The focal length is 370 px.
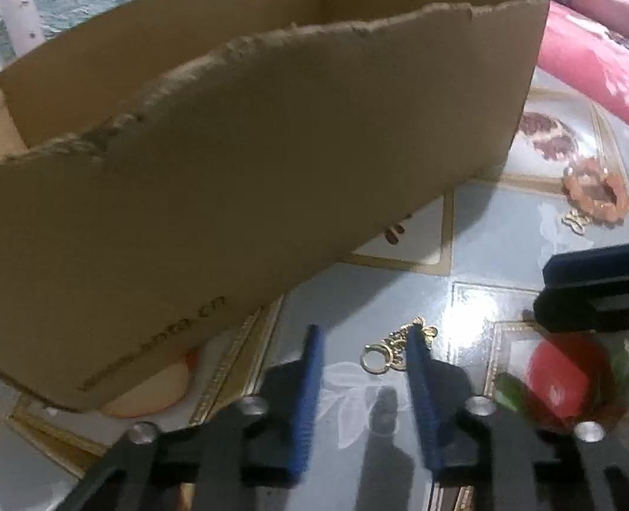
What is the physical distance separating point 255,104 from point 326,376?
0.333ft

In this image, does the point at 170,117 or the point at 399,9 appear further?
the point at 399,9

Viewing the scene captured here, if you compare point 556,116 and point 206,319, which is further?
point 556,116

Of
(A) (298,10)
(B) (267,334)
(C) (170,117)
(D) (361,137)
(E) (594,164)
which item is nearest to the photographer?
(C) (170,117)

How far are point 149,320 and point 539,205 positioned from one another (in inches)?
8.18

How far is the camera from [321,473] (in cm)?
11.5

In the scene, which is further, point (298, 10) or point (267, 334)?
point (298, 10)

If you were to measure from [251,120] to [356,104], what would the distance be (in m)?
0.037

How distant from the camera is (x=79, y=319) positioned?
0.099 m

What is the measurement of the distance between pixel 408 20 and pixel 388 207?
0.290 ft

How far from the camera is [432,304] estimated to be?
0.153 meters

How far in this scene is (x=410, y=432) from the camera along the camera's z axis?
121mm

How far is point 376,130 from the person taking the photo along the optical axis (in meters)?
0.125

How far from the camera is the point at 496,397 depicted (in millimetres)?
123

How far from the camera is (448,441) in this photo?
2.65 inches

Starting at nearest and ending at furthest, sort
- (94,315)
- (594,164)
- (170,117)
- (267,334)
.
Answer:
(170,117), (94,315), (267,334), (594,164)

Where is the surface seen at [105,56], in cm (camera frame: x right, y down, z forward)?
(-15.9, -14.3, 20.7)

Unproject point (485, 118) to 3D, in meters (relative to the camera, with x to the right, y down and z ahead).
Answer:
(0.086, -0.071, 0.164)

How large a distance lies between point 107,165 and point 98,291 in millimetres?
42

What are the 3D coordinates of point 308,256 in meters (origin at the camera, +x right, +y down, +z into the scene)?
(-0.003, 0.000, 0.154)

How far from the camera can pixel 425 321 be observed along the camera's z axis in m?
0.148

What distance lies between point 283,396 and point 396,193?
0.354 ft

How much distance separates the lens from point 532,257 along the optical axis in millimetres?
162
